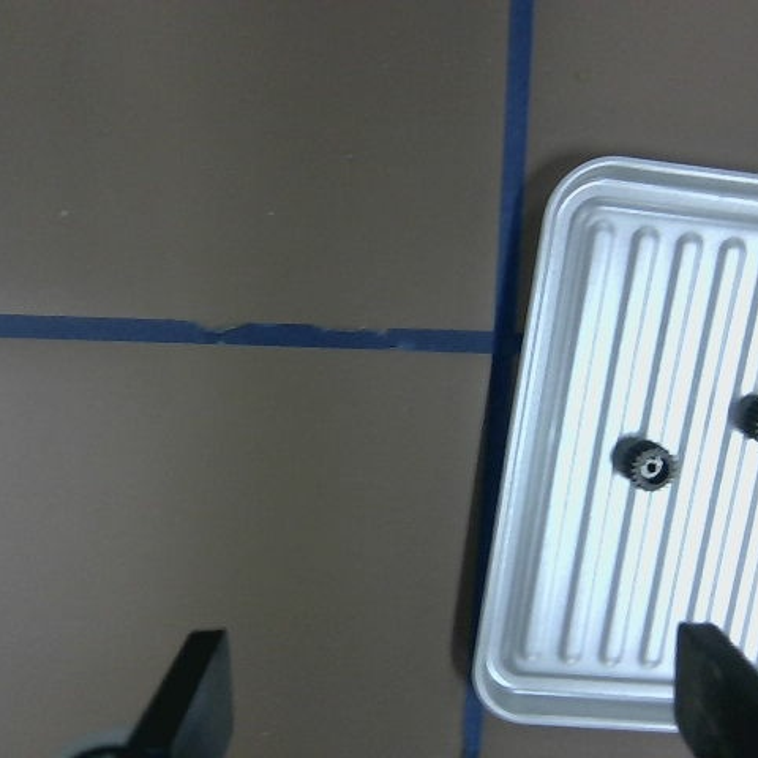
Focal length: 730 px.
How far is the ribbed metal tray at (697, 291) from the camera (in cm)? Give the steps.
Physical span ≈ 26.1 cm
Opposite edges: (670, 727), (745, 176)
Span in pixels = √((745 − 670)² + (727 − 176)²) = 556 px
Depth = focal length × physical span / span in pixels = 730 × 26.1 / 556 = 34.3 cm
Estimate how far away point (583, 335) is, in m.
0.326
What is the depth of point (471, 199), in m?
0.313
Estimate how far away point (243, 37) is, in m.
0.295
